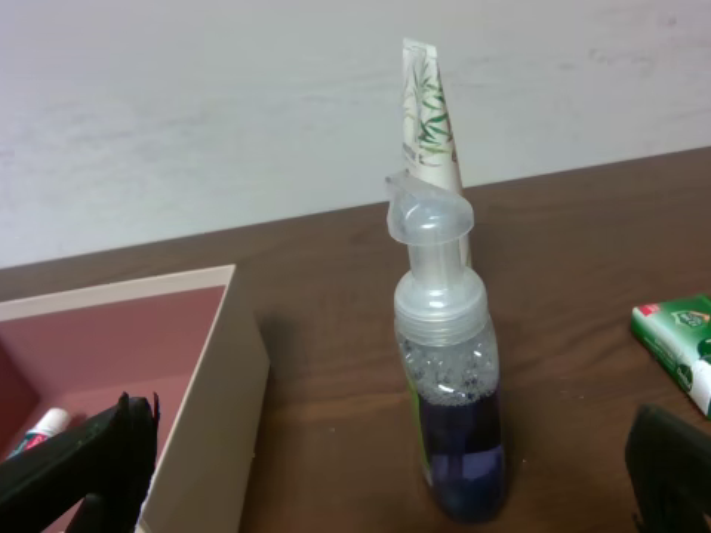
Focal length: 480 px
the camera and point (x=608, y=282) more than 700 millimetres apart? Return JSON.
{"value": false}
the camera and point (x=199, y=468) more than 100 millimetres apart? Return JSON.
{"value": true}
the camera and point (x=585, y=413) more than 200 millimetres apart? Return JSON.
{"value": true}
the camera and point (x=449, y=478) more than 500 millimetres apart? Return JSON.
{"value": false}
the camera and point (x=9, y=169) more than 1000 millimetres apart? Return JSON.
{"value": false}
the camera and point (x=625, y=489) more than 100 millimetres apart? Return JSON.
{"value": true}
